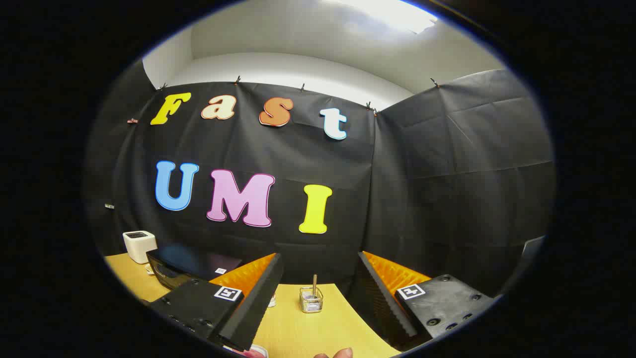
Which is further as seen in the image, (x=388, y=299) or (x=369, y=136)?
(x=369, y=136)

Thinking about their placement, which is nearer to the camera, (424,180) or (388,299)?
(388,299)

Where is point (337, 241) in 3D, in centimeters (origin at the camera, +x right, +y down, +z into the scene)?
(9.2, 38.1, 90.7)

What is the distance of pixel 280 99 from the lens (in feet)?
3.109

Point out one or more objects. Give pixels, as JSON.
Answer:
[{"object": "white boxy appliance", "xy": [139, 246]}, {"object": "toaster oven", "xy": [174, 266]}, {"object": "small wire basket", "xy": [311, 300]}, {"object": "wooden table", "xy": [298, 333]}]

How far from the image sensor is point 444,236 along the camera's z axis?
1.855 ft

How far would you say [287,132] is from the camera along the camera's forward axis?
924mm

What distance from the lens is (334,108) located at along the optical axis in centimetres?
105.3

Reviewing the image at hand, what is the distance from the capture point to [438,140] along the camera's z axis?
68.4cm

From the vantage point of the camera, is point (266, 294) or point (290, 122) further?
point (290, 122)

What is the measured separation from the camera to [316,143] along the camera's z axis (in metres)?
0.972

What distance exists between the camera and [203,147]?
0.742 meters

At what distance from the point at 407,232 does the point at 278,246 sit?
0.701 meters

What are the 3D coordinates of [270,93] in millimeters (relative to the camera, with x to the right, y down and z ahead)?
(-362, -740, 933)

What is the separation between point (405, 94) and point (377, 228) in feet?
6.780

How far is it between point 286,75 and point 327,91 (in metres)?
0.511

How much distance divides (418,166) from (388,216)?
1.233 ft

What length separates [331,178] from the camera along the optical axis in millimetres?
964
